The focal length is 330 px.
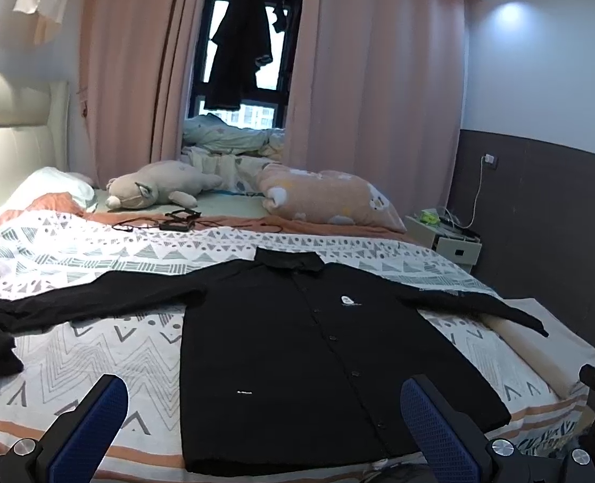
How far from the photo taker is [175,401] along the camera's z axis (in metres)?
0.352

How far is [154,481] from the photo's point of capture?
240 mm

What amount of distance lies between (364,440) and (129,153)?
1.833 metres

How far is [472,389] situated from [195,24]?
78.37 inches

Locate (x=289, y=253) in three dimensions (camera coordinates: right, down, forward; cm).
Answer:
(-2.3, 3.4, 93.3)

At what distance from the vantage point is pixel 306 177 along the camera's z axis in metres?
1.475

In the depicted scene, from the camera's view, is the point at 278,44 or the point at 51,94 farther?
the point at 278,44

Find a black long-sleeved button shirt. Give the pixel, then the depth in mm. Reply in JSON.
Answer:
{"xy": [302, 358], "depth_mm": 478}

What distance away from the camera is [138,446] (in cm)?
26.7

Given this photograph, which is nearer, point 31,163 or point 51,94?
point 31,163

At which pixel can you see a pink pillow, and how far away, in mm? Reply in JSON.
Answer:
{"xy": [333, 198], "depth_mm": 1428}

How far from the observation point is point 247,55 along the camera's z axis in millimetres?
1955

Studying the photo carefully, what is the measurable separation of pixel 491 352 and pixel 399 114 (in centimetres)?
175.3

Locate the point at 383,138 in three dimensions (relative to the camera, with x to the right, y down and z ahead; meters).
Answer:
(0.549, -0.659, 1.954)

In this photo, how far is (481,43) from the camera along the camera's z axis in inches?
73.68

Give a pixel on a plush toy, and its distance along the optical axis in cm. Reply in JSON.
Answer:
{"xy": [152, 187], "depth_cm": 130.7}

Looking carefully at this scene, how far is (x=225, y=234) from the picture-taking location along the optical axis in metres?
1.055

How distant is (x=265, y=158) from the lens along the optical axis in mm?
2062

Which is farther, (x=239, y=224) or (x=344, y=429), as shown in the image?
(x=239, y=224)

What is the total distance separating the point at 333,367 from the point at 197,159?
1650 mm
